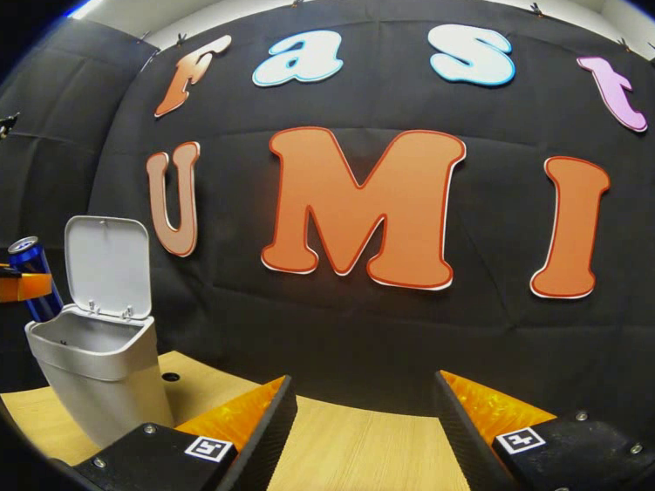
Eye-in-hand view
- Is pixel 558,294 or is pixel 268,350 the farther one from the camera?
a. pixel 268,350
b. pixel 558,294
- a. pixel 268,350
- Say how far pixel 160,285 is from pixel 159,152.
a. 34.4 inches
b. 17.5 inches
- b. 17.5 inches
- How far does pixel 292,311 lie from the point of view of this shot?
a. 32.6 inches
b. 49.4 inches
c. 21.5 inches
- c. 21.5 inches
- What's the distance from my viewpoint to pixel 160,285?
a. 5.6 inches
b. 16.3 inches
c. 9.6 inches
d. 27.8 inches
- d. 27.8 inches
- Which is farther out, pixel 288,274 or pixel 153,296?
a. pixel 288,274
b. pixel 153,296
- b. pixel 153,296
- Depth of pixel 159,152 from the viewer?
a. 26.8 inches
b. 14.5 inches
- a. 26.8 inches
